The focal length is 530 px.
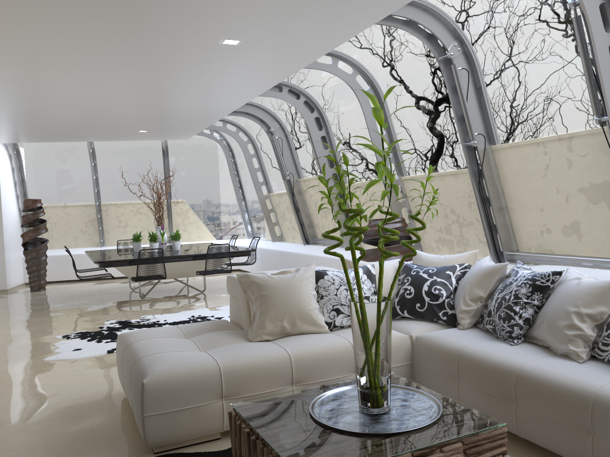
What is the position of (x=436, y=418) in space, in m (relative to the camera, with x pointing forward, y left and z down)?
(2.31, -0.58, 0.83)

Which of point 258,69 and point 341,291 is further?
point 258,69

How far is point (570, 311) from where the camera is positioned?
2.98 meters

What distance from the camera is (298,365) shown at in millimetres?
3350

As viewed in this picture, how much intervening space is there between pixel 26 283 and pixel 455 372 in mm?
10861

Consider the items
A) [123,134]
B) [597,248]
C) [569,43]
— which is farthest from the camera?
[123,134]

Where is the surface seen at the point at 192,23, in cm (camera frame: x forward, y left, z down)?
(422, 90, -164)

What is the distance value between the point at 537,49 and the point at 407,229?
9.88 ft

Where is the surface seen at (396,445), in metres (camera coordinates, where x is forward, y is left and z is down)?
(2.09, -0.36, 0.86)

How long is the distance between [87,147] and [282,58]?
7297mm

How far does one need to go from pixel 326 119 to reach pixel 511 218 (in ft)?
11.6

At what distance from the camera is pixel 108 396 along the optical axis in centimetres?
409

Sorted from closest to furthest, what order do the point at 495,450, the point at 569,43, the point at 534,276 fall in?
the point at 495,450
the point at 534,276
the point at 569,43

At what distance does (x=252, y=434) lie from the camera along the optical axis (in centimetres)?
236

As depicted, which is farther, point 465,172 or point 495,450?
point 465,172

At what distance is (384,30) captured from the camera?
5525 mm

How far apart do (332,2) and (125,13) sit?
1.54 meters

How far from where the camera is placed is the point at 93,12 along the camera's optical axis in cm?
391

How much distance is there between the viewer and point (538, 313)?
10.7 ft

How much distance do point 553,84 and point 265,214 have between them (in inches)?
281

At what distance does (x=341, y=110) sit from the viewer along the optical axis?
7.52m

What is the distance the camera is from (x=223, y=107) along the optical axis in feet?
25.0

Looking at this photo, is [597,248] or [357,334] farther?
[597,248]
